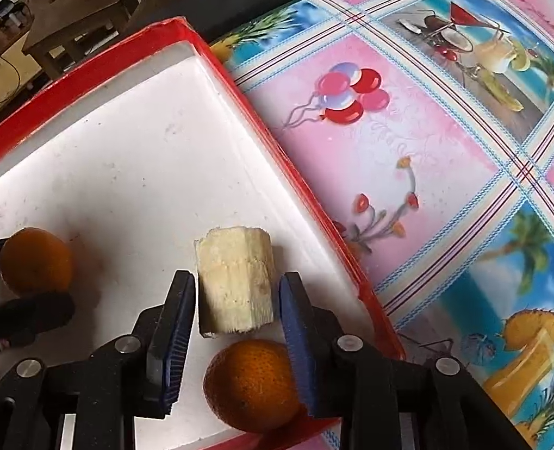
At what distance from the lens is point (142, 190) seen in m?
0.156

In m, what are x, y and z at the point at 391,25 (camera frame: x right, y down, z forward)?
(0.082, -0.130, 0.187)

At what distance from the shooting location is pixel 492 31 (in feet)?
0.596

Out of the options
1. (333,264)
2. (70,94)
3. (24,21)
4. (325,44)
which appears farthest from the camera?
(24,21)

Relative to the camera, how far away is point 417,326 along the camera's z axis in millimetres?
135

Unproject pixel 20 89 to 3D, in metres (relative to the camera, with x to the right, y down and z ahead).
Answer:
(-1.190, -0.620, 1.134)

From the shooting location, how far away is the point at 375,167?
6.23 inches

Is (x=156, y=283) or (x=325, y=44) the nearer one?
(x=156, y=283)

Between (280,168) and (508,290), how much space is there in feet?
0.414

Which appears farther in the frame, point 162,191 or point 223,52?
point 223,52

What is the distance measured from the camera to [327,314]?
100 mm

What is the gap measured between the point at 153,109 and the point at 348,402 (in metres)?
0.171

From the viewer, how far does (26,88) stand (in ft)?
3.905

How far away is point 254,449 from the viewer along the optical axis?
10.0 centimetres

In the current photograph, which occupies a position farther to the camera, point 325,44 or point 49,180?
point 325,44

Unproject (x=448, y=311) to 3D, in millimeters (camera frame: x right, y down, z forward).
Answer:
(78, 40, 135)

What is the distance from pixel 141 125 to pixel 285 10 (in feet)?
0.430

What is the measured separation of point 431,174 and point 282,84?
0.095m

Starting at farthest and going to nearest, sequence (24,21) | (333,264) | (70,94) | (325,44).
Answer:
(24,21), (325,44), (70,94), (333,264)

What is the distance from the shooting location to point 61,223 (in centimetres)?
15.3

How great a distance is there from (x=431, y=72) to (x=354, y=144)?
76 mm

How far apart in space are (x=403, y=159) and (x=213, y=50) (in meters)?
0.137

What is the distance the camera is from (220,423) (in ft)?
0.408
